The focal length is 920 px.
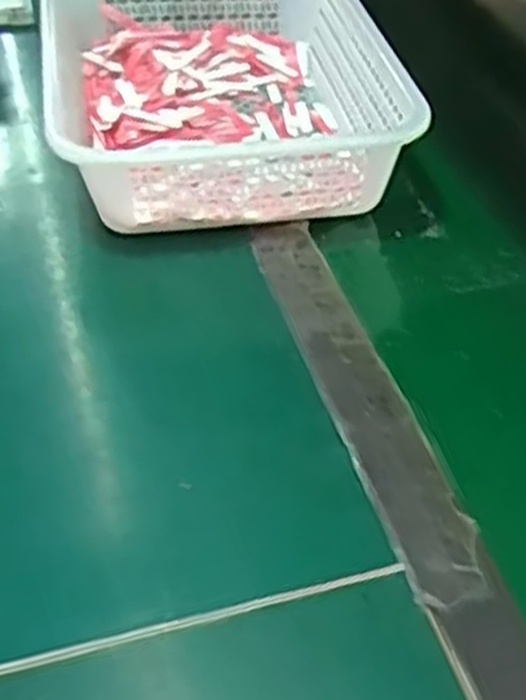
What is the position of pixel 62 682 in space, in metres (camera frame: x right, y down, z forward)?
(-0.090, 0.149, 0.415)

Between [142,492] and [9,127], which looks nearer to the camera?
[142,492]

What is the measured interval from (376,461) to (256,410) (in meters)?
0.081

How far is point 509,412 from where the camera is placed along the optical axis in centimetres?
56.6

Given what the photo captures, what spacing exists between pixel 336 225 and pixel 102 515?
318mm

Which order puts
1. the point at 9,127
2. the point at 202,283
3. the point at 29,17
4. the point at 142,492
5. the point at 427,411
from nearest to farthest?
the point at 142,492, the point at 427,411, the point at 202,283, the point at 9,127, the point at 29,17

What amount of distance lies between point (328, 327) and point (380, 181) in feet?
0.423

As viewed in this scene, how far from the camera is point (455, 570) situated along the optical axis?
45.3 cm

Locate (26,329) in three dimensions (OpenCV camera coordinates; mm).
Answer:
(-151, -13, 605)

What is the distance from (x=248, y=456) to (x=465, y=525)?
125 mm

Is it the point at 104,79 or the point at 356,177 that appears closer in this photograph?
the point at 356,177

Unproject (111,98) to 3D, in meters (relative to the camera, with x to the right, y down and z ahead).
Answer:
(-0.125, -0.208, 0.784)

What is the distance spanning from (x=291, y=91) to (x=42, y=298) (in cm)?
34.4

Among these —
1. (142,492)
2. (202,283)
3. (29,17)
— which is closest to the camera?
(142,492)

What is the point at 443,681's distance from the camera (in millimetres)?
412

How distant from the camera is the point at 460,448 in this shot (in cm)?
54.3

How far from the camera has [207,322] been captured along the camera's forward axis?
2.081 ft

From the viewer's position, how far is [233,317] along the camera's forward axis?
626 mm

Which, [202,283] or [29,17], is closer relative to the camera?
[202,283]

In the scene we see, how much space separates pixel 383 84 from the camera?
763mm

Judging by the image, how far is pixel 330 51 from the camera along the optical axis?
2.886ft

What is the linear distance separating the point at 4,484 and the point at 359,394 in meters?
0.206

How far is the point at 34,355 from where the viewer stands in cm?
58.6
